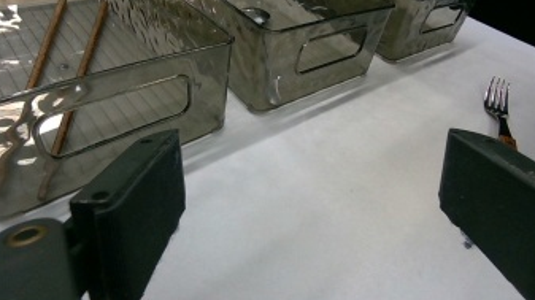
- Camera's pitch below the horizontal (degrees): 45
